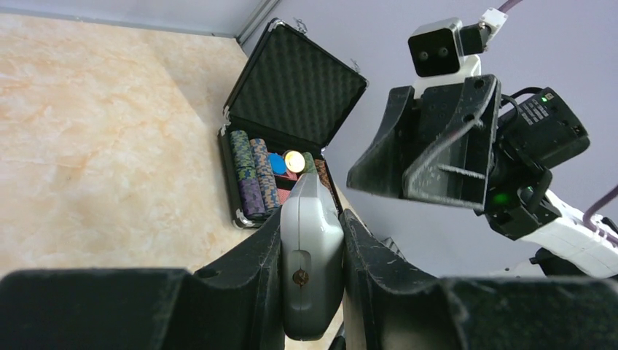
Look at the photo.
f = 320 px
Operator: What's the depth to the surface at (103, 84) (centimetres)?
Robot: Approx. 49.7 centimetres
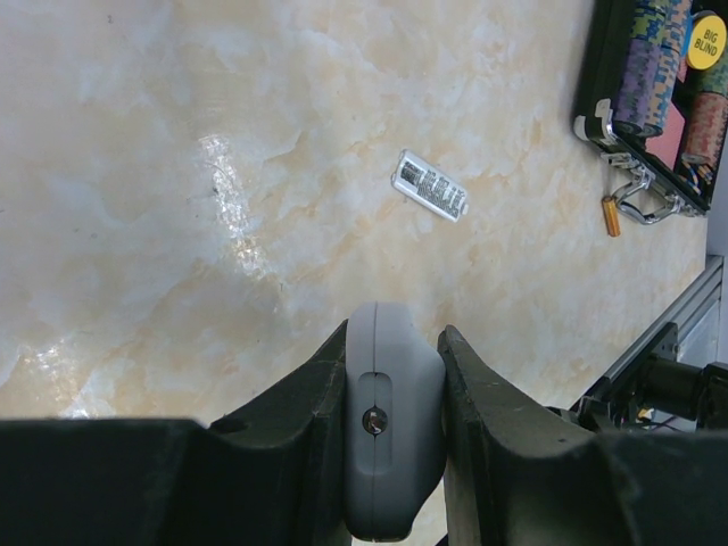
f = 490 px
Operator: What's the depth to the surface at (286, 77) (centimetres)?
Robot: Approx. 23.5 centimetres
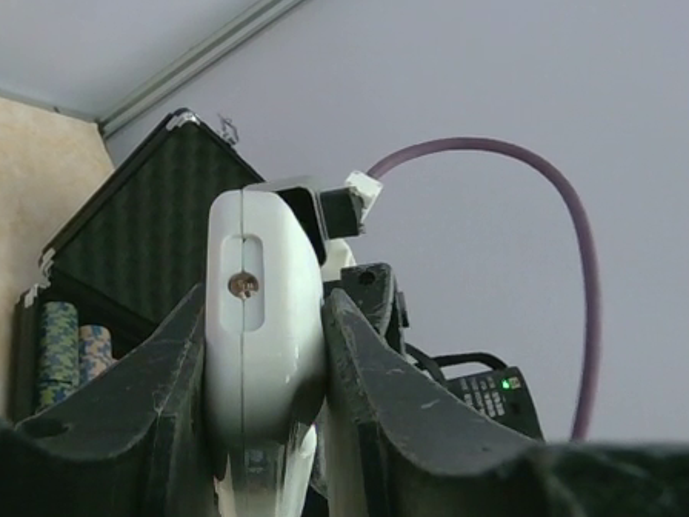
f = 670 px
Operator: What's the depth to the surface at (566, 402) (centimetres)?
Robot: Approx. 78.7 centimetres
